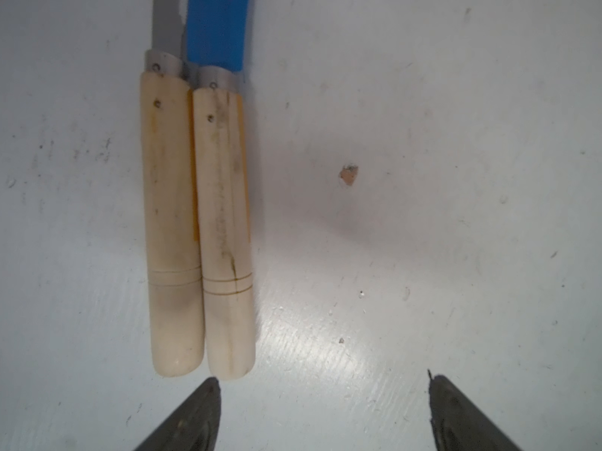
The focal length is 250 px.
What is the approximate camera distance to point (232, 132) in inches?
4.46

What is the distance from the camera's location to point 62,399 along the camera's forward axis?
0.485ft

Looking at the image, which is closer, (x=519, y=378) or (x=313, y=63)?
(x=313, y=63)

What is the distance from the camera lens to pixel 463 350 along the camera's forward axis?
0.550 ft

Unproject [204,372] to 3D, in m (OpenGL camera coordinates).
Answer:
(-0.059, -0.084, -0.151)

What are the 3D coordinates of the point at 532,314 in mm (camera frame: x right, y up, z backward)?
(154, -55, -168)

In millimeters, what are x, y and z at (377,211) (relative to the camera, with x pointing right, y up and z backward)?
(44, 8, -146)

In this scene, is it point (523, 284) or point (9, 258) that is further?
point (523, 284)

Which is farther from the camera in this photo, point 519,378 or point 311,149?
point 519,378

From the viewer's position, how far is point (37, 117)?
124 mm

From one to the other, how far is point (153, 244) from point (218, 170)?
0.144ft

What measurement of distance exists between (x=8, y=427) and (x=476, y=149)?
1.036 feet

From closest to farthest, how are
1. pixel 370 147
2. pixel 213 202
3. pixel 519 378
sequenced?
1. pixel 213 202
2. pixel 370 147
3. pixel 519 378

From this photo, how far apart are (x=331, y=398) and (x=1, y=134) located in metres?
0.228

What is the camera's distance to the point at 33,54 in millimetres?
120

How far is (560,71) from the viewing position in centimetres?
14.3

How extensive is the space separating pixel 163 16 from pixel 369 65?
4.05 inches

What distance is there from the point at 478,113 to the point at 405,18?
0.062 m

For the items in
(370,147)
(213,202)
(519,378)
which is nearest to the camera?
(213,202)

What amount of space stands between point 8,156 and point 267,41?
0.140 metres

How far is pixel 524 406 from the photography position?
0.593 ft

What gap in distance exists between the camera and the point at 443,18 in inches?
5.25

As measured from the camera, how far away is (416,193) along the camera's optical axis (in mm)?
146
